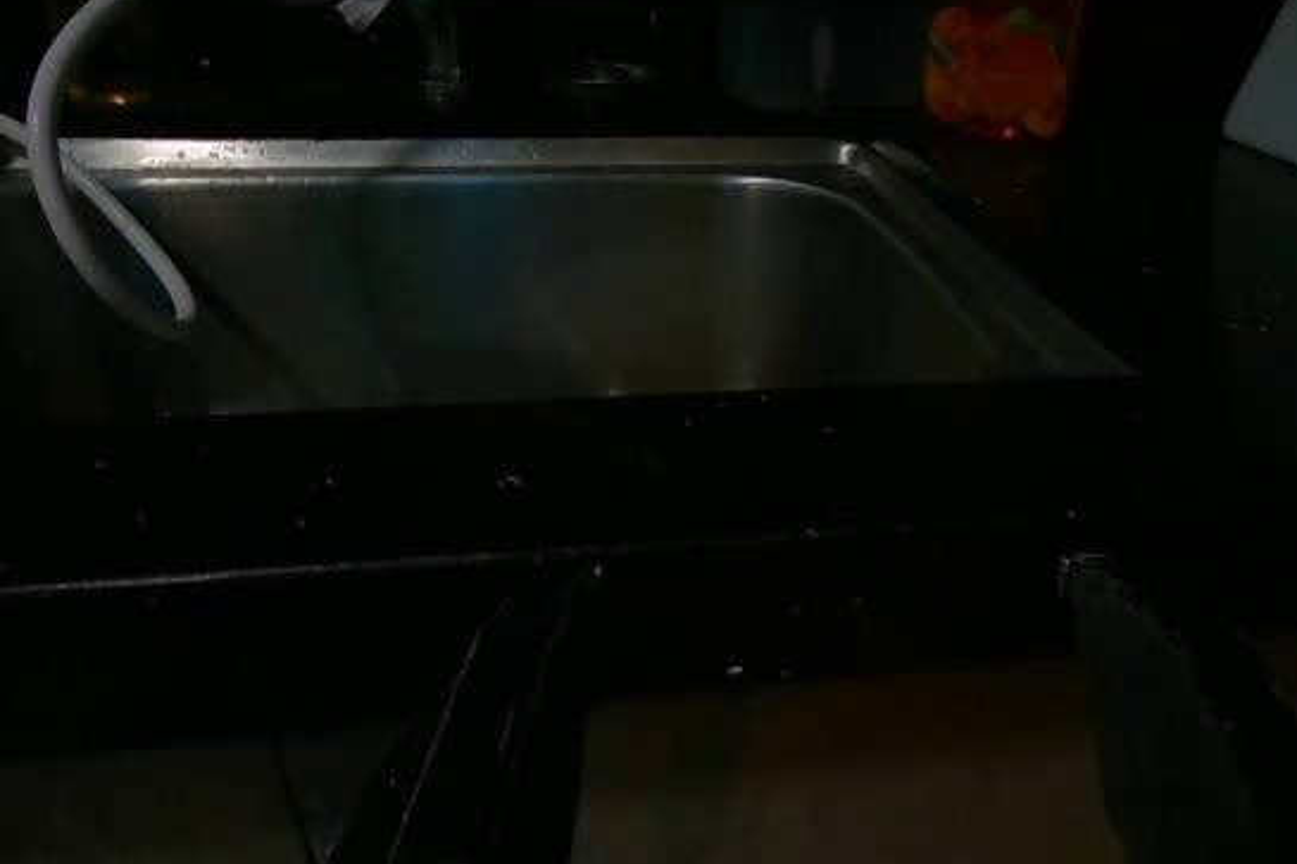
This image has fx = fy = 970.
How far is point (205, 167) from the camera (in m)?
0.594
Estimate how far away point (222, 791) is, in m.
0.264
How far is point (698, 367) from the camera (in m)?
0.700
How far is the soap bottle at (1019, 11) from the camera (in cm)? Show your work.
Actual size ≈ 7.9 cm
Edge pixels: (945, 0), (1079, 21)
Apparent size = √((1079 - 945)² + (21 - 0)²) = 136 px
Depth = focal length · actual size / apparent size = 970 · 7.9 / 136 = 56.3 cm
